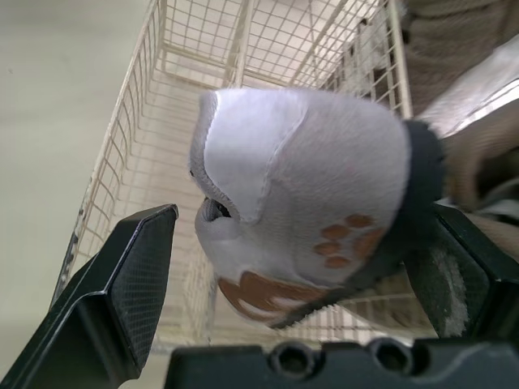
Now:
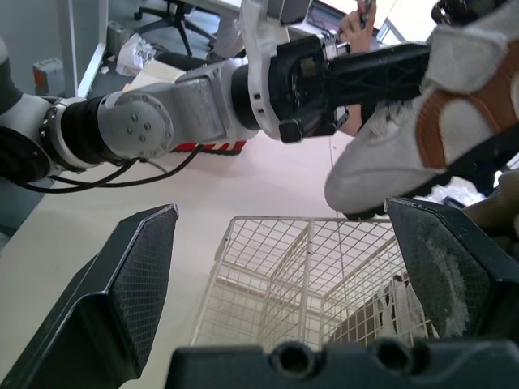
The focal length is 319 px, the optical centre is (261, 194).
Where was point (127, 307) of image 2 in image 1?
on the gripper
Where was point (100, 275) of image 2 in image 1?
on the gripper
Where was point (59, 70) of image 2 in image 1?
out of view
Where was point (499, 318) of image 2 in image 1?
on the gripper
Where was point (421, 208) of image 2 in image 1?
on the gripper
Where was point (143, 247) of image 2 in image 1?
on the gripper
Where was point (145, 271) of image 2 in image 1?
on the gripper
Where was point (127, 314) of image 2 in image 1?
on the gripper
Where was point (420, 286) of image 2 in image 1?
on the gripper
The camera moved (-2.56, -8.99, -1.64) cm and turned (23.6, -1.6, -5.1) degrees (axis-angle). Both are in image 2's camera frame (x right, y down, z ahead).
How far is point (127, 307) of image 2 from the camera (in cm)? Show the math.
In image 1: it moves with the camera, so can't triangulate
Depth by eye ≈ 6.5 cm
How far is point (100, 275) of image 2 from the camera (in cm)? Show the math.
In image 1: it moves with the camera, so can't triangulate
Depth by eye ≈ 6.3 cm
